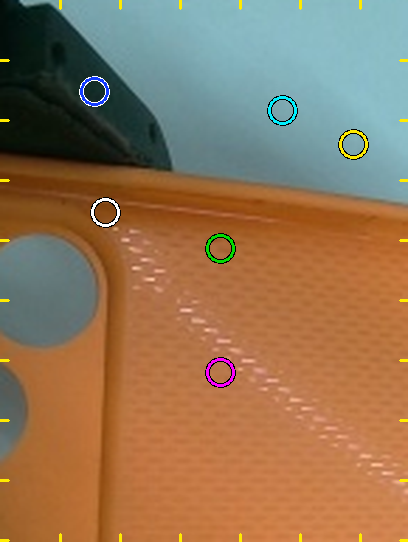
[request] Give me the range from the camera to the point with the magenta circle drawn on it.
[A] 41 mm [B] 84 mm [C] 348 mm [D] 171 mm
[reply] B
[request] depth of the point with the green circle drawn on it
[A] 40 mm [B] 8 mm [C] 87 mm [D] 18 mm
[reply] C
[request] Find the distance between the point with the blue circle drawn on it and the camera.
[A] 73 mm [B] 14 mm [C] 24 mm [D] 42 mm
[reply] A
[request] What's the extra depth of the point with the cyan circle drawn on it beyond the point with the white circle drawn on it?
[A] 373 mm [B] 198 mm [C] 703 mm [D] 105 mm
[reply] D
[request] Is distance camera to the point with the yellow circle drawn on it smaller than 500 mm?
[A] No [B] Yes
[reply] B
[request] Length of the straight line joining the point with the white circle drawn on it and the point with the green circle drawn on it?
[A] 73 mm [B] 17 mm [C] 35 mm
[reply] B
